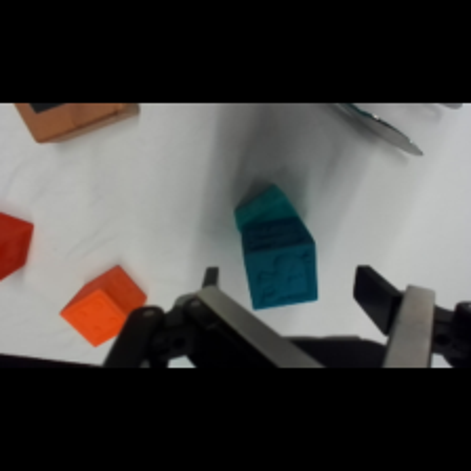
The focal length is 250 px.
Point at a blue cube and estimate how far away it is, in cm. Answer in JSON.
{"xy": [276, 257], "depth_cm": 19.2}
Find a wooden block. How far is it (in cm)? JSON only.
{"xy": [76, 118], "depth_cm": 21.5}
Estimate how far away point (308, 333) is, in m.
0.348
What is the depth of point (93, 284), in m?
0.282
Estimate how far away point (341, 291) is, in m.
0.327
